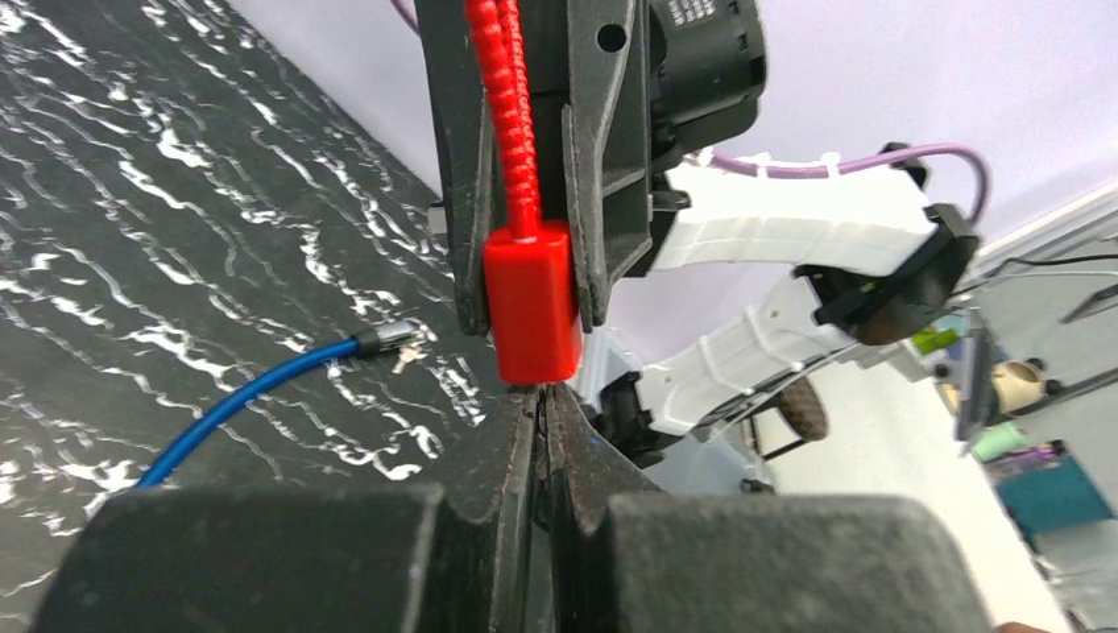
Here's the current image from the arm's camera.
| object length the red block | 30 millimetres |
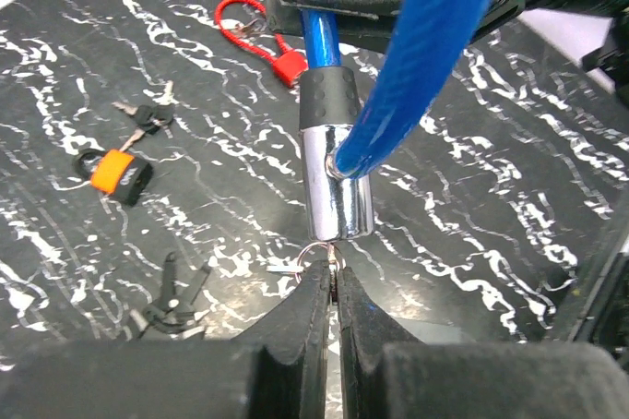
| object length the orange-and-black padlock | 78 millimetres |
